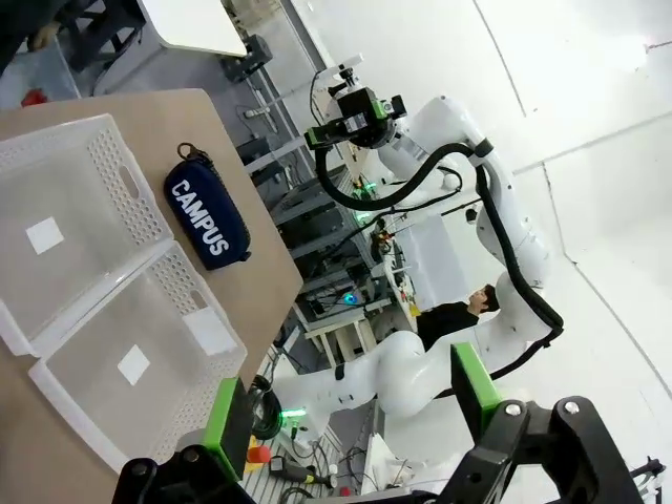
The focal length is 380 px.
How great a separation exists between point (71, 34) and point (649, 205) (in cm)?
515.6

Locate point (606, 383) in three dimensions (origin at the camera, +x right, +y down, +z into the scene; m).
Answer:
(1.912, 0.853, 2.039)

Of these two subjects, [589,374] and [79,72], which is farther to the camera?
[589,374]

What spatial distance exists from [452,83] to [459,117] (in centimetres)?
304.8

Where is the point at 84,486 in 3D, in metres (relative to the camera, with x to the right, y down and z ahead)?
(-0.283, 0.262, 0.319)

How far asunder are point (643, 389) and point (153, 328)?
2.746 m

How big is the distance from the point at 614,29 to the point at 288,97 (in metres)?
3.494

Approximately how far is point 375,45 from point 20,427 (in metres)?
3.667

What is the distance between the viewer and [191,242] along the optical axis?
66.1 cm

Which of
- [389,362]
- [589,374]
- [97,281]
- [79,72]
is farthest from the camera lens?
[589,374]

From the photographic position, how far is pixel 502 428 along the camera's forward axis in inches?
3.18

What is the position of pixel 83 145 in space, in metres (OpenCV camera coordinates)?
(-0.368, -0.172, 0.470)

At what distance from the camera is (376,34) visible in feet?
10.133

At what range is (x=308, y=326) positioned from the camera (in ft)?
8.861

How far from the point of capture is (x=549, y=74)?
2.908 meters

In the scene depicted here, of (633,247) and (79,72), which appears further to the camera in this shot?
(633,247)

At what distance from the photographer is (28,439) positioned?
28.1 cm

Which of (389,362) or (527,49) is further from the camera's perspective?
(527,49)

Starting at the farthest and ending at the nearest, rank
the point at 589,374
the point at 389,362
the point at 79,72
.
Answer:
1. the point at 589,374
2. the point at 79,72
3. the point at 389,362

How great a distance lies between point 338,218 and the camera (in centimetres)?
246.4

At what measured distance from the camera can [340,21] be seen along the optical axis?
3.086m

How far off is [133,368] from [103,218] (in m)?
0.227

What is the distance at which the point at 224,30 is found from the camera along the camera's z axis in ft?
3.610
